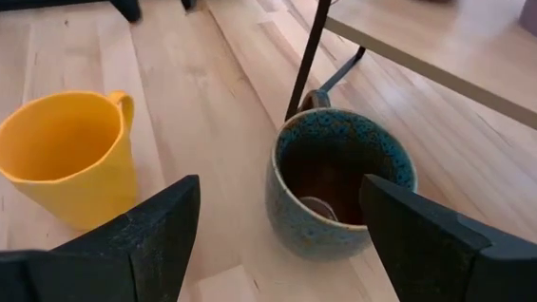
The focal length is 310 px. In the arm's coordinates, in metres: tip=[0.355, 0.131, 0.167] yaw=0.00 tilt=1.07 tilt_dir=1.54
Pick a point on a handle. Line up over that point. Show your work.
Handle: pixel (316, 101)
Going straight down, the gripper lands: below the picture
Offset right in the picture ~ 0.047 m
Offset up in the picture ~ 0.143 m
Picture right, in the arm's axes = (cos(yaw), sin(yaw)) = (cos(0.00), sin(0.00)) = (1.000, 0.000)
Picture up, in the arm's axes = (-sin(yaw), cos(yaw)) = (0.000, 1.000)
Move = offset right * picture right + offset up * picture up = 0.047 * (1.000, 0.000) + 0.143 * (0.000, 1.000) = (0.047, 0.143) m
Target = tip + move = (0.355, 0.131) + (0.047, 0.143) = (0.402, 0.274) m
Distance to move = sqrt(0.047**2 + 0.143**2) = 0.151 m
Lined up before moving (within 0.02 m)? 0.151 >= 0.02, so no
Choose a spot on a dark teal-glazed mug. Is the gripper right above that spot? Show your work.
Dark teal-glazed mug: pixel (335, 146)
Going straight down, the gripper lands: below the picture
Offset right in the picture ~ 0.063 m
Offset up in the picture ~ 0.107 m
Picture right, in the arm's axes = (cos(yaw), sin(yaw)) = (cos(0.00), sin(0.00)) = (1.000, 0.000)
Picture up, in the arm's axes = (-sin(yaw), cos(yaw)) = (0.000, 1.000)
Move = offset right * picture right + offset up * picture up = 0.063 * (1.000, 0.000) + 0.107 * (0.000, 1.000) = (0.063, 0.107) m
Target = tip + move = (0.355, 0.131) + (0.063, 0.107) = (0.418, 0.238) m
Distance to move = sqrt(0.063**2 + 0.107**2) = 0.124 m
Lined up (within 0.02 m)? 0.124 >= 0.02, so no
